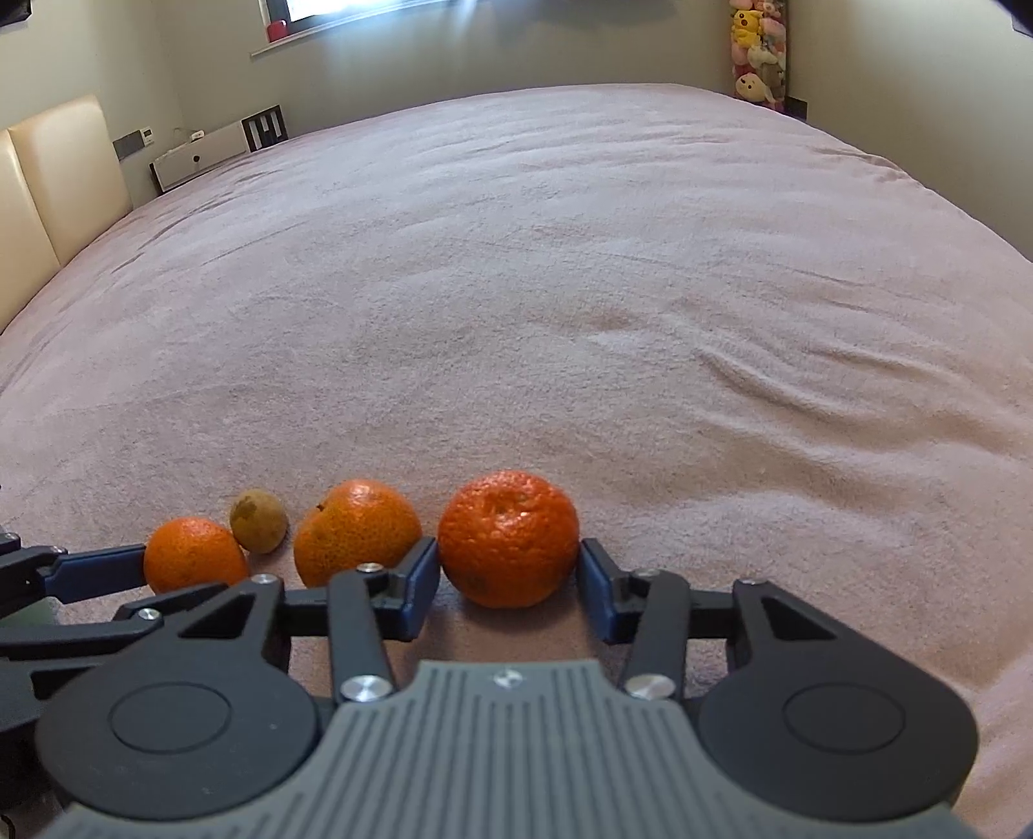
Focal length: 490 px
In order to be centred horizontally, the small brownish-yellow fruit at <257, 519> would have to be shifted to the right.
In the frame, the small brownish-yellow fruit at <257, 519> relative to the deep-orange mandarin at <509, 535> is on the left.
